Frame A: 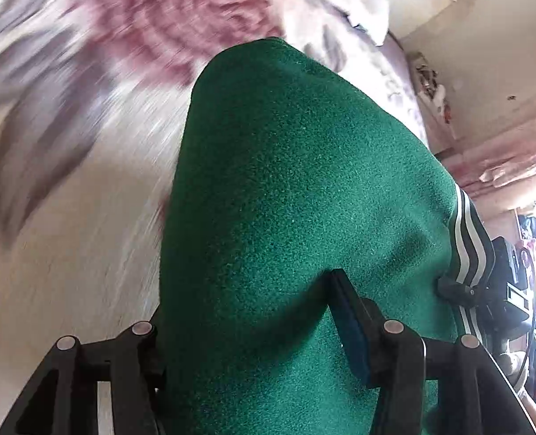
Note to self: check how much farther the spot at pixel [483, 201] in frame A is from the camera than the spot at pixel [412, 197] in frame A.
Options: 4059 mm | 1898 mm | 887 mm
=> 887 mm
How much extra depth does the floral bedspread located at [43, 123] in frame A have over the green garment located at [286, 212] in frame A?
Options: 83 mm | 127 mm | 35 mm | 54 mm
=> 83 mm
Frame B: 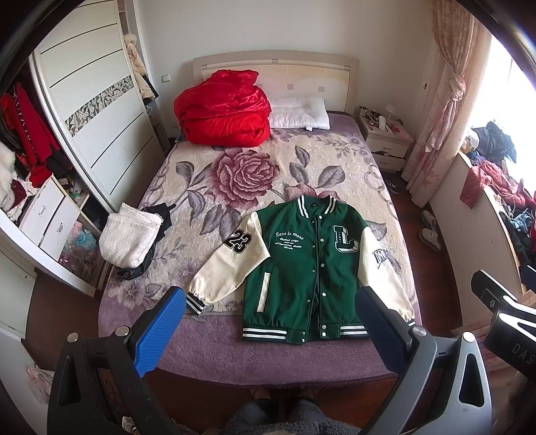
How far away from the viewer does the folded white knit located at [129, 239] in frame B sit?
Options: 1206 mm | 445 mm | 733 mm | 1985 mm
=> 733 mm
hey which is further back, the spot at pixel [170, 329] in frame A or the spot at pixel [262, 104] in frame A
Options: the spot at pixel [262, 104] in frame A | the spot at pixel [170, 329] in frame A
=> the spot at pixel [262, 104] in frame A
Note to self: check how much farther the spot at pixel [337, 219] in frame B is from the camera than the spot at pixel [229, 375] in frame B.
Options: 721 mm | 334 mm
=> 334 mm
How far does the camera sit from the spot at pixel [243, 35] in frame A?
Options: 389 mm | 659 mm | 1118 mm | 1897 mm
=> 389 mm
